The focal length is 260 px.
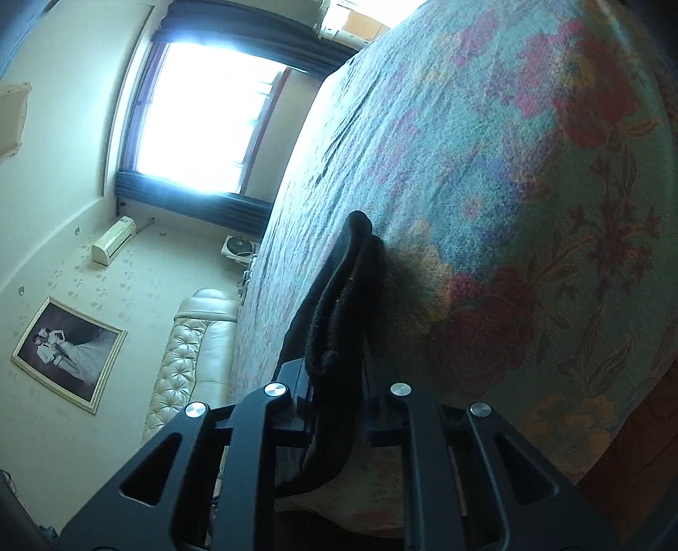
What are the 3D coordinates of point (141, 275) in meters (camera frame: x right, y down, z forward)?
(-2.318, 0.000, 2.410)

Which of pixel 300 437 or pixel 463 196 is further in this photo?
pixel 463 196

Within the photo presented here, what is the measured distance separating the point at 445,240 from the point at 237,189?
3.581 m

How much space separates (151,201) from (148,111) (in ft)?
4.442

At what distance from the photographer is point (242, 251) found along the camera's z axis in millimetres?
3028

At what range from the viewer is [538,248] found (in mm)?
80

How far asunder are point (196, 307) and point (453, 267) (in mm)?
2347

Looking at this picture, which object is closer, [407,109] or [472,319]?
[472,319]

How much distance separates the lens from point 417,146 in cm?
18.5

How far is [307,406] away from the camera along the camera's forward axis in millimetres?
78

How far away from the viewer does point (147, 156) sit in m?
2.711

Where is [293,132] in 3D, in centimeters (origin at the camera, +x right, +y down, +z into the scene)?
(-54.8, -175.0, 280.3)

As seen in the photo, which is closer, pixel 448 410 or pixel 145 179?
pixel 448 410

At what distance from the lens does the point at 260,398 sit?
0.074 m

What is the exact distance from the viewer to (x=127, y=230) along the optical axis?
8.553 feet

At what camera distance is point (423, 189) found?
6.56 inches

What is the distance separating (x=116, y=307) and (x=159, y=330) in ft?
2.014

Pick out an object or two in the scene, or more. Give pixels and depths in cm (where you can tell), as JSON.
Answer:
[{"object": "black pants", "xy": [339, 288], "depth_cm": 13.9}, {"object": "bedspread", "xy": [508, 170], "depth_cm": 9.6}, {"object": "air conditioner", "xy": [112, 240]}, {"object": "padded headboard", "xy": [190, 352], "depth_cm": 173.2}]
